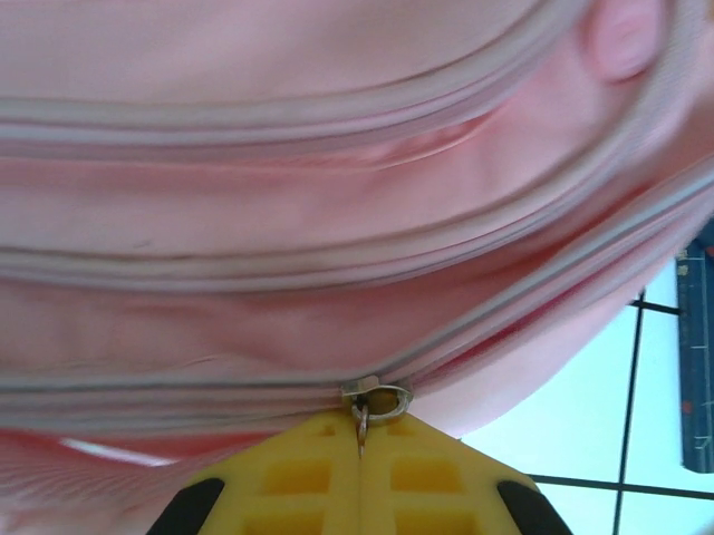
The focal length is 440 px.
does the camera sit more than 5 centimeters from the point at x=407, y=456 Yes.
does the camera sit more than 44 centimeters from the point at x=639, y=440 No.
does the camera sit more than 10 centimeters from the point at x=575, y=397 Yes.
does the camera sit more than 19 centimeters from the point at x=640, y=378 Yes.
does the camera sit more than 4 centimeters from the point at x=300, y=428 Yes.
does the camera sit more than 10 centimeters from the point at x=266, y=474 No.
